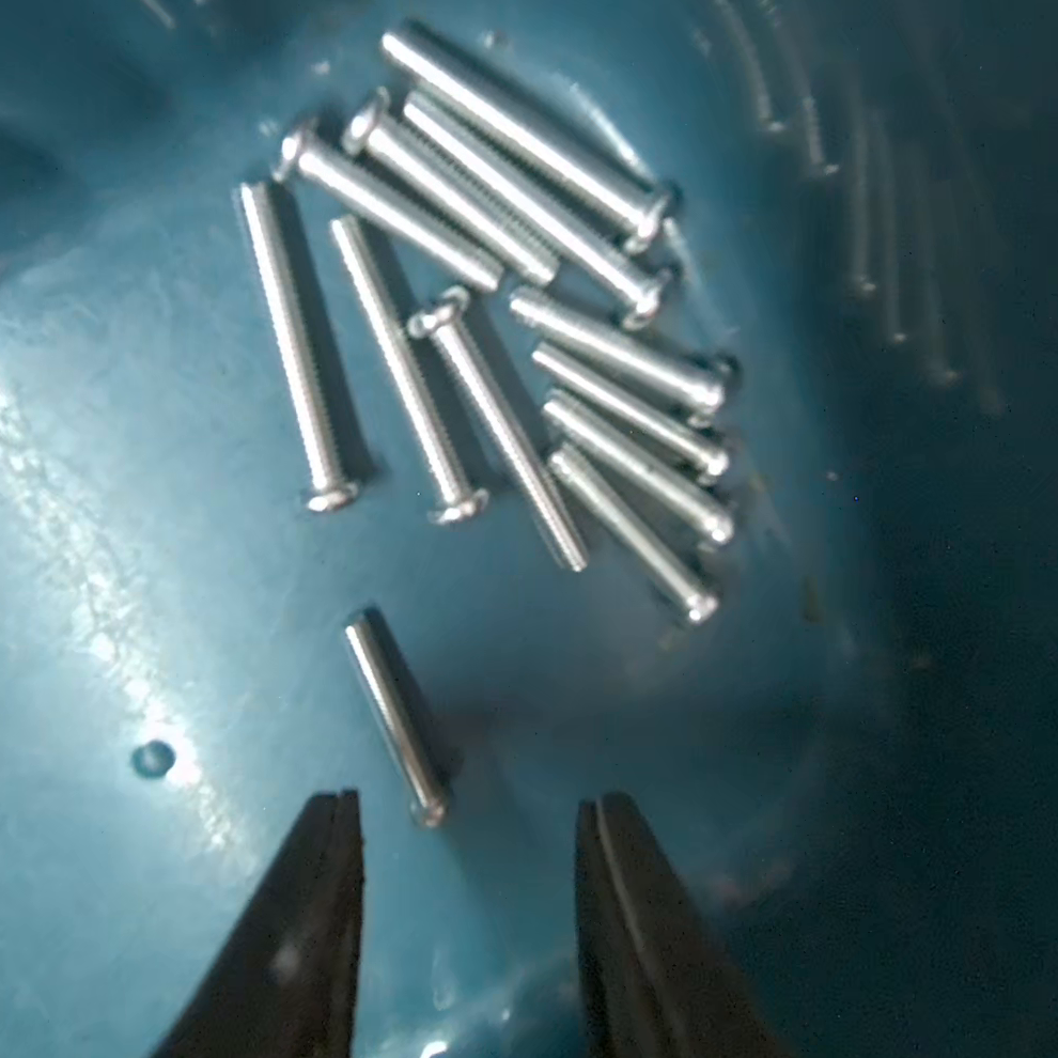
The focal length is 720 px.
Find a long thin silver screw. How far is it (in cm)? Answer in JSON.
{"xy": [436, 325], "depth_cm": 10.3}
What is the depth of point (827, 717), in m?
0.121
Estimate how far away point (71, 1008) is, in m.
0.119
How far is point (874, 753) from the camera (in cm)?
11.9
